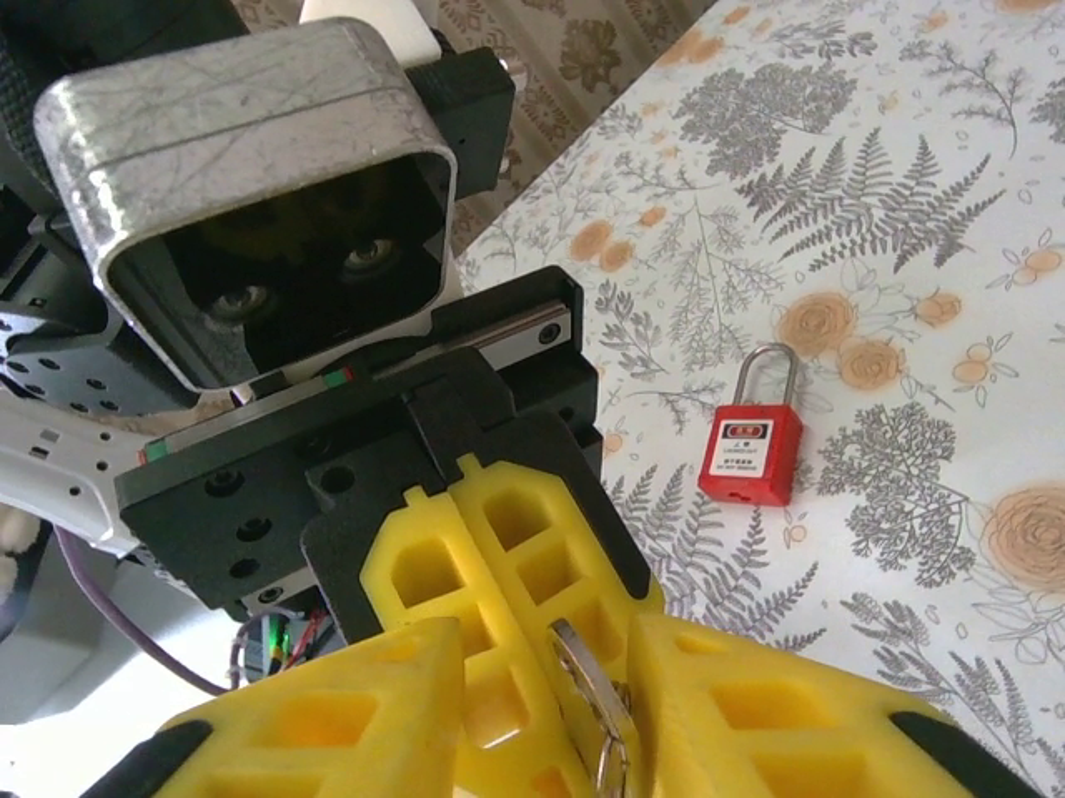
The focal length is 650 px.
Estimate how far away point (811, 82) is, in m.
0.444
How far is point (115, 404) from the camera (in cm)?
21.4
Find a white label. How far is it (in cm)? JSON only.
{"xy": [741, 448], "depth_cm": 31.0}
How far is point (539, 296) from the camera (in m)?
0.150
